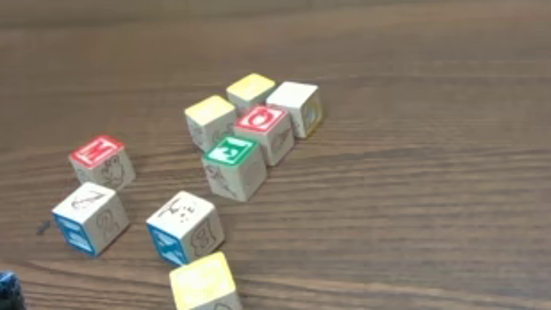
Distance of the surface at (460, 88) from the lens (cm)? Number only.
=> 44.9
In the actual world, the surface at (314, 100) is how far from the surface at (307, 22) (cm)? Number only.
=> 19.8
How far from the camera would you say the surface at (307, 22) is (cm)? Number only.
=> 60.5
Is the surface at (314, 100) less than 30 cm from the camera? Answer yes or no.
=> no
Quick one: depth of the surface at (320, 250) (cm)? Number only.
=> 34.5
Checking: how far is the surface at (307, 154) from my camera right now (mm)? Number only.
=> 420
